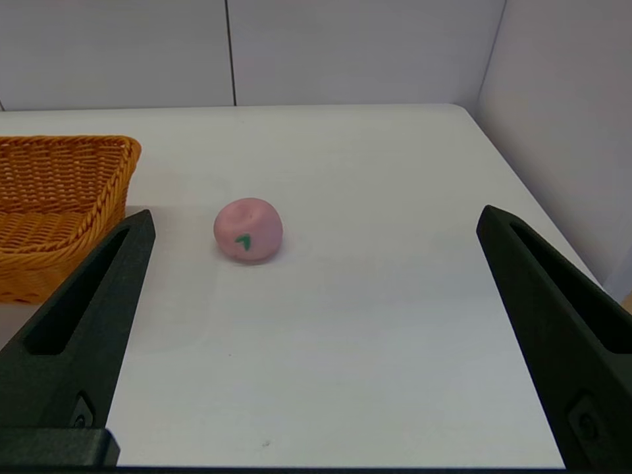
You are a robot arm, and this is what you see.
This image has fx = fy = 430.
**What's the camera's distance to the spot at (351, 267)?
A) 59.9 inches B) 29.3 inches C) 122.3 inches D) 14.3 inches**
D)

**How far back from the lens is the spot at (397, 26)?
A) 41.8 inches B) 13.0 inches C) 23.3 inches D) 75.1 inches**
C)

**Farther one, the spot at (345, 315) or the spot at (155, 161)?
A) the spot at (345, 315) B) the spot at (155, 161)**
B)

**Is the spot at (589, 143) more distant from the camera than 10 inches?
A) Yes B) No**
A)

